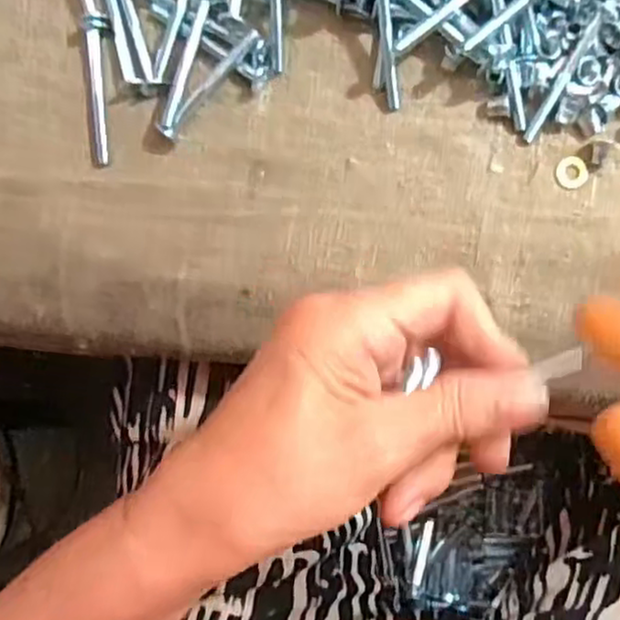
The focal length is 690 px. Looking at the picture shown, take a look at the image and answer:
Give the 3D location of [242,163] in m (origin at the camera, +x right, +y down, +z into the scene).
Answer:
(-0.026, -0.060, 0.301)

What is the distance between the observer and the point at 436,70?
0.290 m

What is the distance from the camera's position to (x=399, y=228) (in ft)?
0.942

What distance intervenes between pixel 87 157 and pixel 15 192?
3.6 cm

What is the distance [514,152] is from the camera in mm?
283

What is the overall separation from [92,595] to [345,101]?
0.210 metres

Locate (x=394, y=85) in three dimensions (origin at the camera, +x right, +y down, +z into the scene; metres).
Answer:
(0.036, -0.089, 0.287)

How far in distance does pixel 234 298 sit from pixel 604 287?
0.152 metres

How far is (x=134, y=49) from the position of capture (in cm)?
30.5

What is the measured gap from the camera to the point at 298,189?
0.295m

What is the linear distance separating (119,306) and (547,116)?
0.647ft

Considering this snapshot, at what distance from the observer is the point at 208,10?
0.971 feet

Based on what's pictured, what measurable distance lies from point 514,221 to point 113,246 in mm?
169

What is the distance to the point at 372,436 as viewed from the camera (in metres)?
0.210

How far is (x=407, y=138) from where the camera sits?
0.953 ft

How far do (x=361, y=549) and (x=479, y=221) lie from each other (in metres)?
0.230

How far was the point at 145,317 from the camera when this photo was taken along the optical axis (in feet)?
1.023

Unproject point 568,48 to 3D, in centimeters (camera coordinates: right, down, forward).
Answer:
(10.2, -10.1, 27.2)
